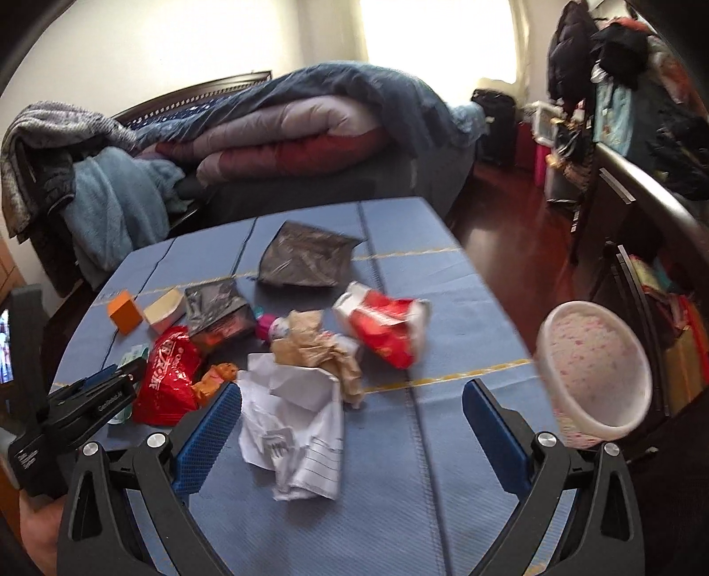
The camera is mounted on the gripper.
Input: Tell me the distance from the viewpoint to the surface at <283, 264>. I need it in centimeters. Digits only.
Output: 23.4
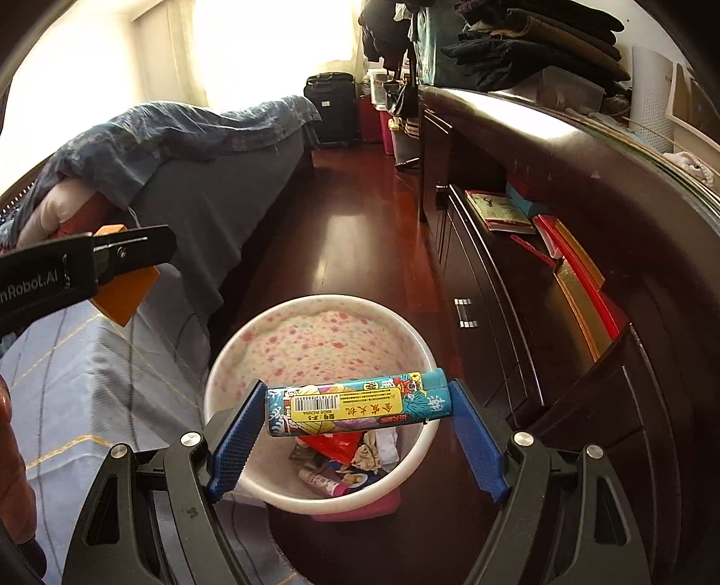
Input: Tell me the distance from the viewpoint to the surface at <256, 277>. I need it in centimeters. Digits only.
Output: 102.7
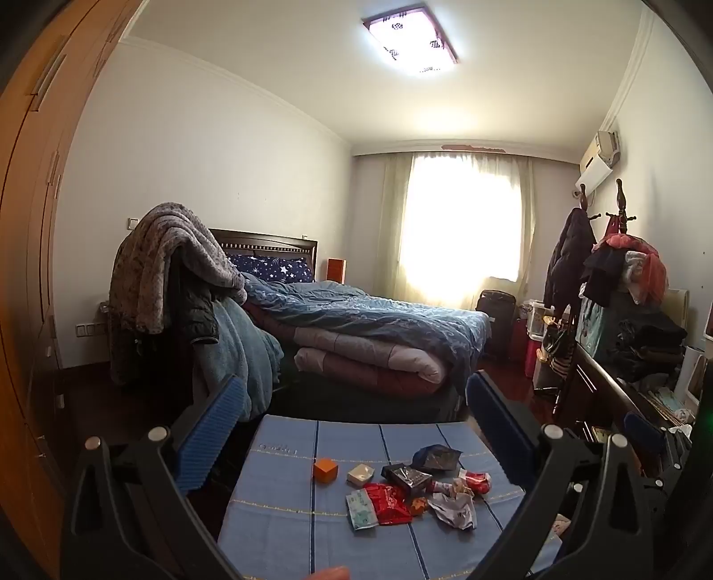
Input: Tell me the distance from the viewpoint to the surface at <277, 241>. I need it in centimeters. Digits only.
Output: 281.3
